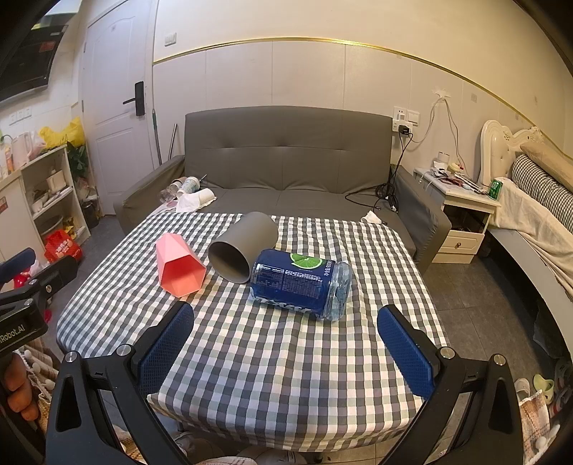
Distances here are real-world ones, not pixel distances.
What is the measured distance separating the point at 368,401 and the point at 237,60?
143.5cm

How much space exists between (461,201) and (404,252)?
0.86 meters

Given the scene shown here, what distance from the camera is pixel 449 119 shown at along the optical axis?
93.2cm

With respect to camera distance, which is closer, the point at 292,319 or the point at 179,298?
the point at 292,319

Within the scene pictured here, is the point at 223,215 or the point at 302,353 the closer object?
the point at 302,353

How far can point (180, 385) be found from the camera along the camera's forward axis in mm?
173

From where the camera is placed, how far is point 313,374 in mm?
197

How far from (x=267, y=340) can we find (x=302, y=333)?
0.04 meters

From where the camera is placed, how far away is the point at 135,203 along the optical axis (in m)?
0.83

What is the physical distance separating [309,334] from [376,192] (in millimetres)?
1047

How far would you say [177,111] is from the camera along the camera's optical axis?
3.582ft

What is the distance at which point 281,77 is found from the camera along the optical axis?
3.160 feet

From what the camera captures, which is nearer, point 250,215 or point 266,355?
point 266,355

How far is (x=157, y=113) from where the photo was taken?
43.19 inches

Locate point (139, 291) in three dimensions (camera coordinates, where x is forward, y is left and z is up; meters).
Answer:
(0.277, 0.225, -0.078)

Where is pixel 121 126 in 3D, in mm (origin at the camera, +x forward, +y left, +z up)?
(1135, 1229, 856)

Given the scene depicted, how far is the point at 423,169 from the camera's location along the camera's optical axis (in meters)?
1.12
